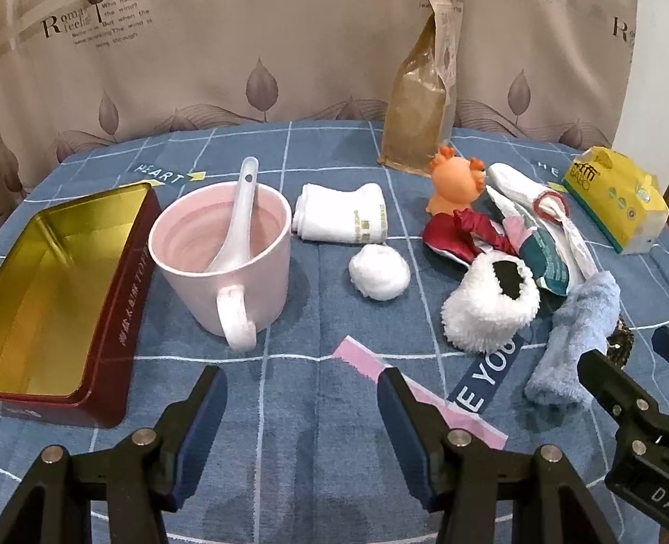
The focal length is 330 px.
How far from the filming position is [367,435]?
0.180 m

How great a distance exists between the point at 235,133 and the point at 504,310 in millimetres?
448

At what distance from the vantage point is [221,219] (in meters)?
0.239

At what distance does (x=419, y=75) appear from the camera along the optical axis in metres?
0.306

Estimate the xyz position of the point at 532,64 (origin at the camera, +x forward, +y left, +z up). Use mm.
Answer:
(411, -353, 357)

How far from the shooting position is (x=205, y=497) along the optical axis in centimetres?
14.2

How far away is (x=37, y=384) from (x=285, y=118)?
506mm

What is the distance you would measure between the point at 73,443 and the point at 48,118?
61.1 centimetres

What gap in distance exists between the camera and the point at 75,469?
5.3cm

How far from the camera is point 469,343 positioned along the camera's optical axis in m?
0.216

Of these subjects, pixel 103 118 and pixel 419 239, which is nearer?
pixel 419 239

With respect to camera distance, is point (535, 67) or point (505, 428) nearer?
point (505, 428)

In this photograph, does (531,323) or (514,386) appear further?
(531,323)

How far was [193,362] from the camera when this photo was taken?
0.696 feet

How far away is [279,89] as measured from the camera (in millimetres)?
465

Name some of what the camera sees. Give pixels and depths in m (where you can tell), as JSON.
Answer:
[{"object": "white sock ball", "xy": [379, 271], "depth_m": 0.238}, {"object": "white fluffy slipper sock", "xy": [490, 307], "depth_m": 0.201}, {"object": "white spoon", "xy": [227, 262]}]

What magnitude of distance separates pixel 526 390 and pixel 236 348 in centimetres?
19.6

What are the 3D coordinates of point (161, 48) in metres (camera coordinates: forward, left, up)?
(0.371, 0.256, 0.352)
